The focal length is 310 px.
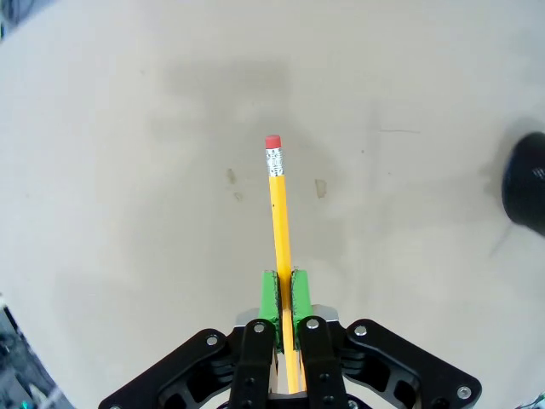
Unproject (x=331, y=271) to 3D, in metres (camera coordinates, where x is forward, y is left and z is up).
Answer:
(0.216, -0.038, -0.037)

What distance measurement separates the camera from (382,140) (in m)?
0.184

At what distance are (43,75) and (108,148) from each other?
0.091m

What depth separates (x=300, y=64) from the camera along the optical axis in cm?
16.9

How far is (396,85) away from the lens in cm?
17.1

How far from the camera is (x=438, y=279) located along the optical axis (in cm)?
21.8

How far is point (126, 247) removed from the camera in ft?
0.707

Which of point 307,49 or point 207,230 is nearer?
point 307,49

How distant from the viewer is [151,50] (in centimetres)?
16.6

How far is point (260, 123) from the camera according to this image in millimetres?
182

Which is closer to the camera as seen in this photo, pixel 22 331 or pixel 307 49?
pixel 307 49

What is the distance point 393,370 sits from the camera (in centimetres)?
9.1

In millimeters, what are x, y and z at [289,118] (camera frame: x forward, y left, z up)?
(181, -7, 62)

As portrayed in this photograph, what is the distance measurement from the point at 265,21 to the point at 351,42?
0.176 feet

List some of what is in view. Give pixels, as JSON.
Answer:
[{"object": "pencil", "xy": [278, 231]}]

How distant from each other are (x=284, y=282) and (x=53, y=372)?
1.188ft

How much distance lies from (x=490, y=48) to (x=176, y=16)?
0.214 m

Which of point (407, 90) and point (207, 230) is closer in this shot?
point (407, 90)
